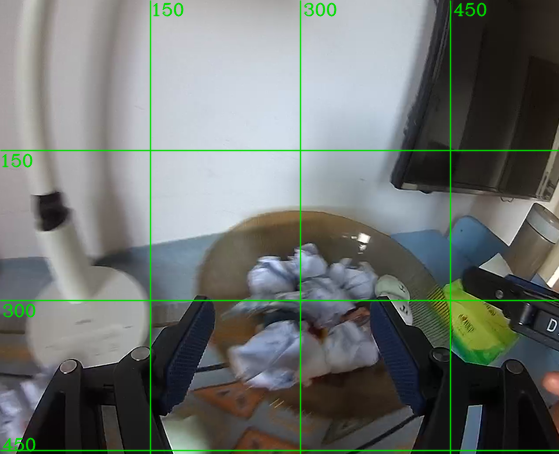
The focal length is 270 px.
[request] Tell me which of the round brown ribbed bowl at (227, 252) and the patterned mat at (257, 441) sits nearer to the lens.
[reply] the patterned mat
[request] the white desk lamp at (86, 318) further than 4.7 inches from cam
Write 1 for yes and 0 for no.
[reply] 1
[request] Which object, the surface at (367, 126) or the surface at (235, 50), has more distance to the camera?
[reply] the surface at (367, 126)
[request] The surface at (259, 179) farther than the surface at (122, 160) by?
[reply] ~3.1 inches
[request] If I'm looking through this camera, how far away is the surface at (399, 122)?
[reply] ~13.8 inches
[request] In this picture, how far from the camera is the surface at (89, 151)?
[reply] ~9.2 inches
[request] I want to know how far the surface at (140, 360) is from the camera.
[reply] ~2.7 inches
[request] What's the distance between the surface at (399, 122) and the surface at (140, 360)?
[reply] ~16.1 inches
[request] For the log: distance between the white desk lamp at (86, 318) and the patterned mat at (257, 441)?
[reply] ~8.3 inches
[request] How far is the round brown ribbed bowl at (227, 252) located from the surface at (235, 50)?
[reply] ~8.5 inches
